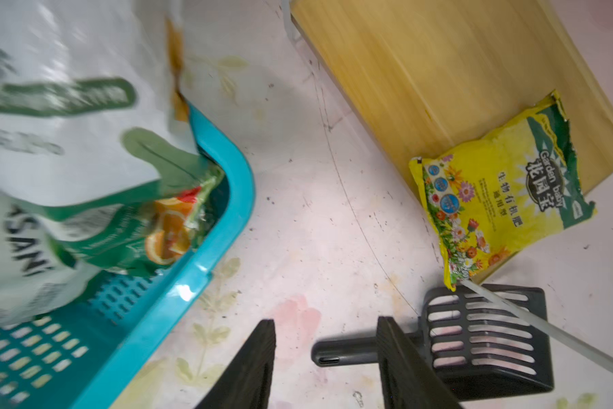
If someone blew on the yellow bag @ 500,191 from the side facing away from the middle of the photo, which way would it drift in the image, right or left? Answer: left
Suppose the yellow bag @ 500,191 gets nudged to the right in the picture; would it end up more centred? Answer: no
